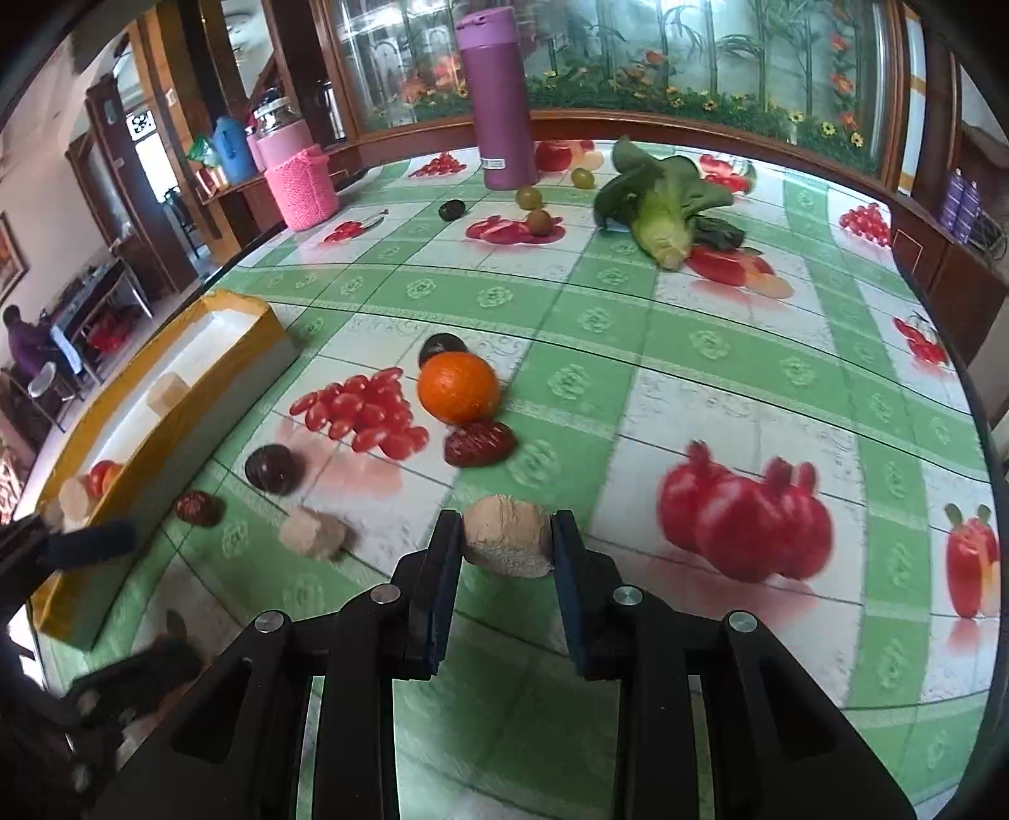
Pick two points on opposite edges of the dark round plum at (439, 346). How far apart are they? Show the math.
True span ≈ 2.3 cm
Edge pixels: (419, 354), (461, 339)
Span in pixels = √((461 − 419)² + (354 − 339)²) = 45 px
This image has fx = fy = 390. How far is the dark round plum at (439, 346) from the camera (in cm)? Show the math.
Depth = focal length × true span ÷ span in pixels = 390 × 2.3 ÷ 45 = 19.9 cm
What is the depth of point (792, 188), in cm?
28.2
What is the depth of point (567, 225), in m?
0.298
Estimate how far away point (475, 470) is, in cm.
16.5
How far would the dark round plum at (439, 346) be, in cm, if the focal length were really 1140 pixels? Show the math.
Depth = focal length × true span ÷ span in pixels = 1140 × 2.3 ÷ 45 = 58.3 cm
